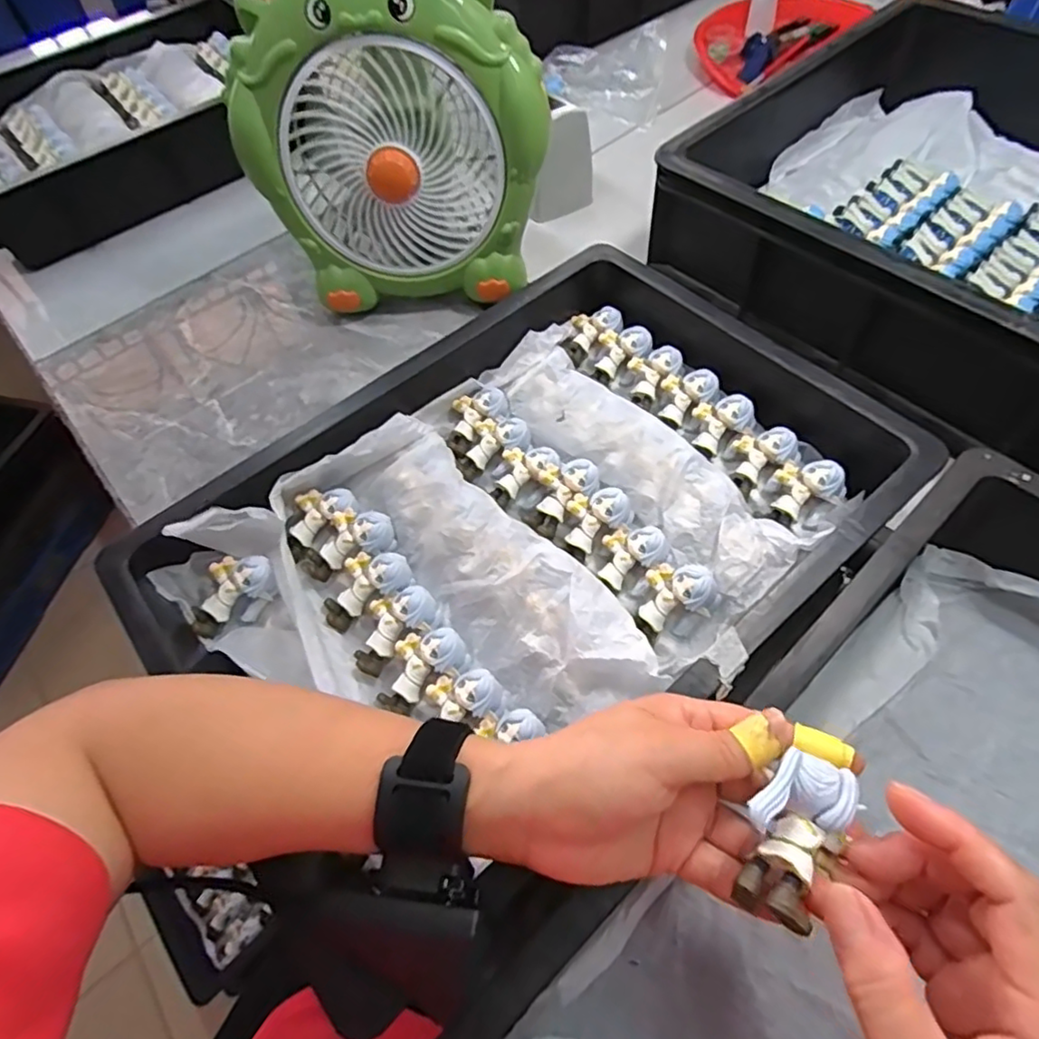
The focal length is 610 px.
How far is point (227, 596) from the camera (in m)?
0.40
